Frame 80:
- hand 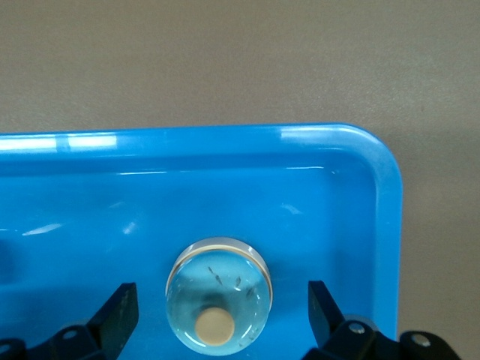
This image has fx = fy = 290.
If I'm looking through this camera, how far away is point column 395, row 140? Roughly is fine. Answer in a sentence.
The depth is 18 cm.
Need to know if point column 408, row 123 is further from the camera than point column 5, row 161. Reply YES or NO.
YES.
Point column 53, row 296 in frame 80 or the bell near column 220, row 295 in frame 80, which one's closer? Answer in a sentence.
The bell near column 220, row 295 in frame 80 is nearer the lens.
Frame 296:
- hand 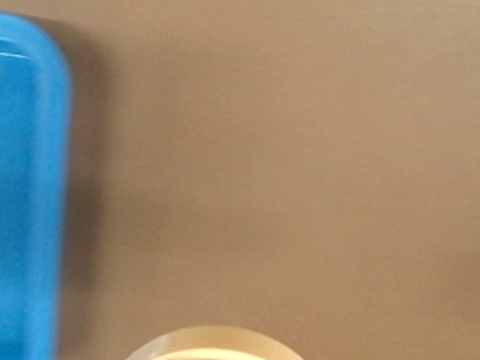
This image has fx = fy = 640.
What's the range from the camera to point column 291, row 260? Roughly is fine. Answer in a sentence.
It's 40 cm away.
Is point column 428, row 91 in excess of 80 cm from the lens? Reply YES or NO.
NO.
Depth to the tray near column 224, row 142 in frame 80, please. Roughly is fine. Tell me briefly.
About 14 cm from the camera.
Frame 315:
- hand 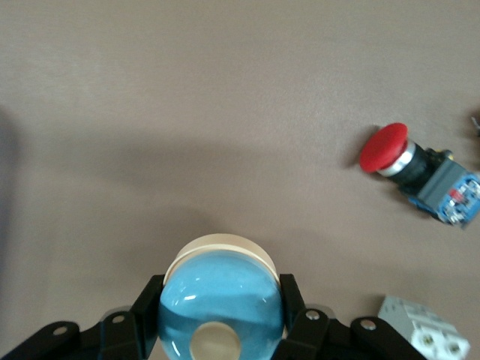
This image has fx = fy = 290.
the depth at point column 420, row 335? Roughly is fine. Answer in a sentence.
I'd say 19 cm.
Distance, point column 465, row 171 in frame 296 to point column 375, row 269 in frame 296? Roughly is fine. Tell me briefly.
About 8 cm, straight-line.
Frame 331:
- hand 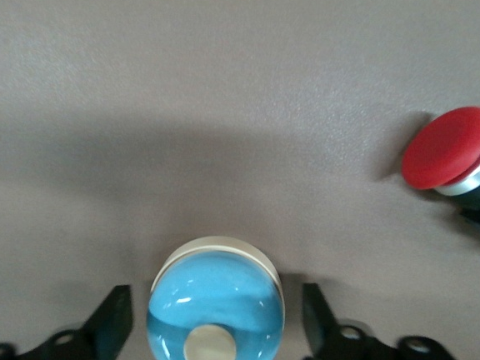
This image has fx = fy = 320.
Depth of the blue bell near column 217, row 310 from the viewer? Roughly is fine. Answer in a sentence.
The blue bell near column 217, row 310 sits about 12 cm away.
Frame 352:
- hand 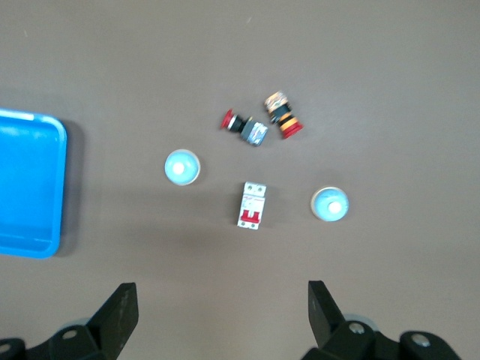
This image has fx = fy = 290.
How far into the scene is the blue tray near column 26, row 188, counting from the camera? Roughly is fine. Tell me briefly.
About 55 cm.
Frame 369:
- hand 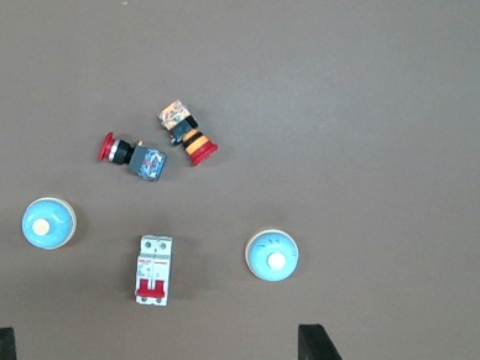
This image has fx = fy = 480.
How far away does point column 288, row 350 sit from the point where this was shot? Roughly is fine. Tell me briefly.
Looks like 62 cm.
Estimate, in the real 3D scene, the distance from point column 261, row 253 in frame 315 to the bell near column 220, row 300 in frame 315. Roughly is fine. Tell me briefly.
About 3 cm.
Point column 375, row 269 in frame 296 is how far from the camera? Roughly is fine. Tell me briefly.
40 cm.
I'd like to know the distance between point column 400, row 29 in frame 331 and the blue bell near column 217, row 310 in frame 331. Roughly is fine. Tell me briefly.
About 14 cm apart.
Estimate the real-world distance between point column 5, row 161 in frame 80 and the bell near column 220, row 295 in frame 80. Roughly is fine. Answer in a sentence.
My estimate is 13 cm.
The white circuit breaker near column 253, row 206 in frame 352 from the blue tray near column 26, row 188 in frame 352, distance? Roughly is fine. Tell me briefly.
Roughly 44 cm in a straight line.
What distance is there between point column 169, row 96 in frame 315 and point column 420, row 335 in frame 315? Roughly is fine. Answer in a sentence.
My estimate is 24 cm.
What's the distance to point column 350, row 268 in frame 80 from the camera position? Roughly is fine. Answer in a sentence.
I'd estimate 17 cm.
